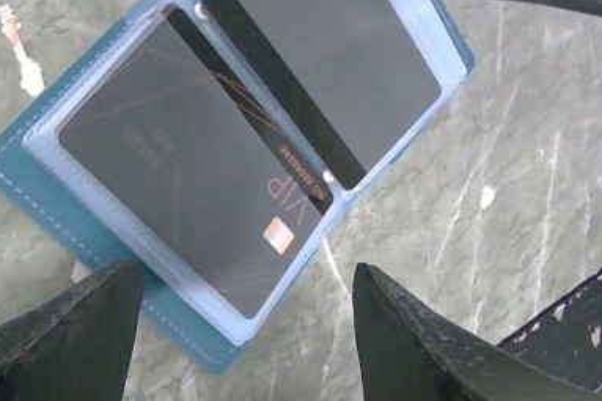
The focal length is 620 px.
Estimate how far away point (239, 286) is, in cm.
20.1
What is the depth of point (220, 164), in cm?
18.9
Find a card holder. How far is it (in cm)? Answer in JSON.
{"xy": [205, 143], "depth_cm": 18.5}
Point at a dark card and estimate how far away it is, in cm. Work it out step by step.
Position in the image: (173, 136)
Edge pixels: (151, 228), (261, 109)
Apparent span = √((261 - 151)² + (228 - 109)²) = 162 px
Real span ≈ 5.1 cm
Depth = focal length · real span / apparent span = 620 · 5.1 / 162 = 19.5 cm
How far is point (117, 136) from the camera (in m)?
0.171
